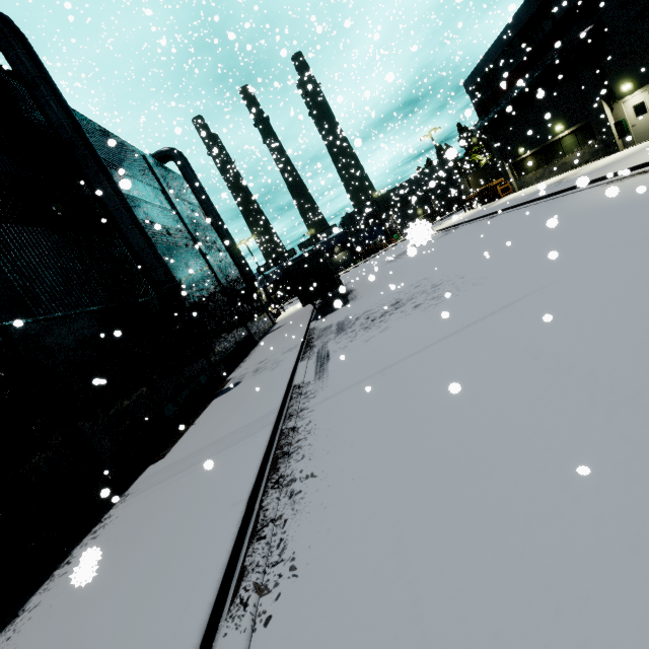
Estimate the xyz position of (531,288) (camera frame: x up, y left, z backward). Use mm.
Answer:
(832, -4793, -7500)

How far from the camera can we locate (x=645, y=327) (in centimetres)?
426

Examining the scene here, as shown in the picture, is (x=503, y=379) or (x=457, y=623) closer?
(x=457, y=623)

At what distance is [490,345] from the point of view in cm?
601

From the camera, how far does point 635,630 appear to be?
190cm

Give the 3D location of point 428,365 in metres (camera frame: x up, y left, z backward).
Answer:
(-0.83, -2.10, -6.54)

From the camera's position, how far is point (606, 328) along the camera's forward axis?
4.67 metres

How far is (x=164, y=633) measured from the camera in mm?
3322

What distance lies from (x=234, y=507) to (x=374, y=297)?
46.5ft

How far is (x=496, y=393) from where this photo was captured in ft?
15.0

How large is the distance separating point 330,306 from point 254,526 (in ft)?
66.8

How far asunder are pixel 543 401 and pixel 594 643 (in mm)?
2510

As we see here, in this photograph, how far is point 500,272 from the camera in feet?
32.7

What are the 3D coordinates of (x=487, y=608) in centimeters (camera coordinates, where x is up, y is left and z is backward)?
(-206, -118, -235)

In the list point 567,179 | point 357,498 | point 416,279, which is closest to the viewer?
point 357,498

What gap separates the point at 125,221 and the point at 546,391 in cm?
1377

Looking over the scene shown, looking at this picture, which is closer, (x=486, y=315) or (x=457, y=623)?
(x=457, y=623)

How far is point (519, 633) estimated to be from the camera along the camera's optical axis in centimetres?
214

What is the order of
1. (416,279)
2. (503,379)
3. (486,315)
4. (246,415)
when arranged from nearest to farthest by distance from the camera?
(503,379), (486,315), (246,415), (416,279)

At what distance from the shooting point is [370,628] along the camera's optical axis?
264 cm

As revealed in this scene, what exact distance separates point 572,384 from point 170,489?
738cm

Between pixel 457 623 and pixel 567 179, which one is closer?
pixel 457 623

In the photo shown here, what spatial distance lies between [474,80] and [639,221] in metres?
28.1
